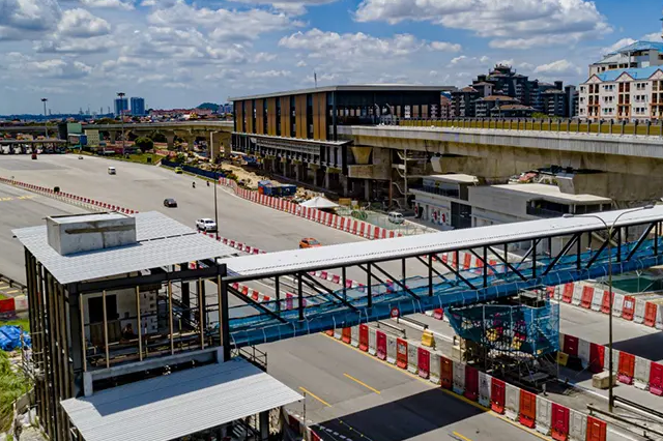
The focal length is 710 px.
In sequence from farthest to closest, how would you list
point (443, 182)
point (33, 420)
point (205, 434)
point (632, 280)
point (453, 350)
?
point (443, 182) → point (632, 280) → point (453, 350) → point (33, 420) → point (205, 434)

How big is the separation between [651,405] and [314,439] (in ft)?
48.2

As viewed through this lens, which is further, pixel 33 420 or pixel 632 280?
pixel 632 280

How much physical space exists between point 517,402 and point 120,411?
1530 cm

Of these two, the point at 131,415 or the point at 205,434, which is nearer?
the point at 131,415

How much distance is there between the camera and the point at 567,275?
34.5m

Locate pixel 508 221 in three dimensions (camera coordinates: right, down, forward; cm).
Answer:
(1495, 7, 5869)

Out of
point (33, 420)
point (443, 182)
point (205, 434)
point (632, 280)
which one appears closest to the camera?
point (205, 434)

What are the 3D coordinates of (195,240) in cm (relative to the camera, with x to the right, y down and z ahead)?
(-478, 71, 2605)

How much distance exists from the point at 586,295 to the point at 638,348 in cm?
970

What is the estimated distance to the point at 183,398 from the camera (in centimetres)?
2263

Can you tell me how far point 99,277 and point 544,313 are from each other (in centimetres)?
2079

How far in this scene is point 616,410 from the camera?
28.5 metres

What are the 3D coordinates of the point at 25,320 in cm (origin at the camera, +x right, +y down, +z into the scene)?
(-1949, 640, 4847)

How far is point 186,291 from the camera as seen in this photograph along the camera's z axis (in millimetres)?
27072

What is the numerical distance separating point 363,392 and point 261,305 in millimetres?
7536

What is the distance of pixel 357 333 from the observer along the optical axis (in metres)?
40.3

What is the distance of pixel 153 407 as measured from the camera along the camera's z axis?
872 inches

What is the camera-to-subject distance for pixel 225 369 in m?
24.4

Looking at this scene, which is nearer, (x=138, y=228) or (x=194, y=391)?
(x=194, y=391)

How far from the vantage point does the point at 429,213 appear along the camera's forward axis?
74.7 m

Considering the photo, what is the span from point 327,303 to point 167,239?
25.5 feet

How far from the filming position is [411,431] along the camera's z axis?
92.4ft
